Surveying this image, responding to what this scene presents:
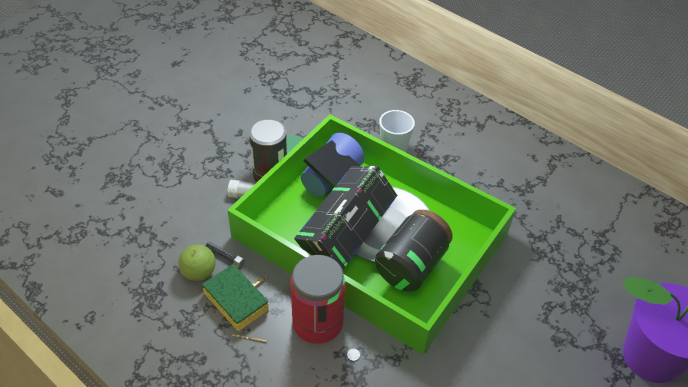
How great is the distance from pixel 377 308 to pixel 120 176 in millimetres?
576

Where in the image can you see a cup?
[396,125]

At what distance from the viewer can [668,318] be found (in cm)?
106.6

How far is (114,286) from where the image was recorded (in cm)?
121.0

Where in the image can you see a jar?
(317, 299)

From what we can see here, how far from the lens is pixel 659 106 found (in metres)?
2.573

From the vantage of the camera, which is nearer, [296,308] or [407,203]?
[296,308]

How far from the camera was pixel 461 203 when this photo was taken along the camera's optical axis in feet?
4.315

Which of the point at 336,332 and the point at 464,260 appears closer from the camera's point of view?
the point at 336,332

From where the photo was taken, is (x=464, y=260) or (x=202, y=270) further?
(x=464, y=260)

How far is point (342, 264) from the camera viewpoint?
3.859 ft

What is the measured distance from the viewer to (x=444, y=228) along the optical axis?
1.188 metres

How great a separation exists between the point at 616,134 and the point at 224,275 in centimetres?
78.8

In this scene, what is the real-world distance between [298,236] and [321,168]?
154mm

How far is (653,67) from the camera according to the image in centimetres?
271.6

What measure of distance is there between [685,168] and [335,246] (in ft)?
2.212

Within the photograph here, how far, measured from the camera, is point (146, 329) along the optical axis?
115.8 centimetres

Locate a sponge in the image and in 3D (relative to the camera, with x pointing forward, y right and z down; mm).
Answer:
[236,297], at (1169, -176, 169)

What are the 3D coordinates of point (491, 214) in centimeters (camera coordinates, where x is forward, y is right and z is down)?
(128.5, 26.4, 3.8)

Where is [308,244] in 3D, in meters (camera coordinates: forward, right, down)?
(1.178, -0.059, 0.084)
